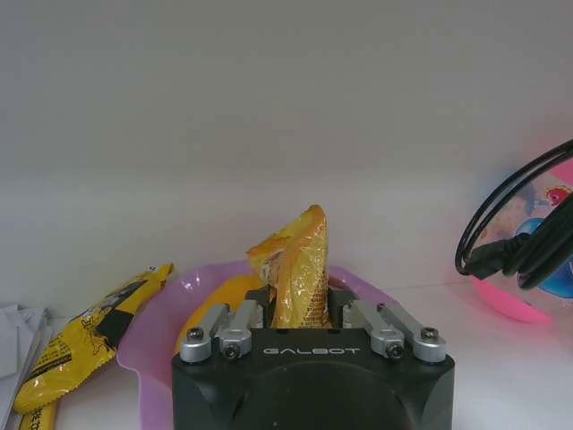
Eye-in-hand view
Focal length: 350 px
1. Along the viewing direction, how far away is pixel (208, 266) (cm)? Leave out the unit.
36.4
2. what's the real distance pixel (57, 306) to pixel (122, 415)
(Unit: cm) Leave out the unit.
15.2
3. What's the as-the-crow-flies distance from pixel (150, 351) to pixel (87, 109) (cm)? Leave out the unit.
20.6
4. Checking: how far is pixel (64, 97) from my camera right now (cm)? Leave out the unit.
28.7
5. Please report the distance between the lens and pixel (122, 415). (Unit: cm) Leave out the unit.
26.2
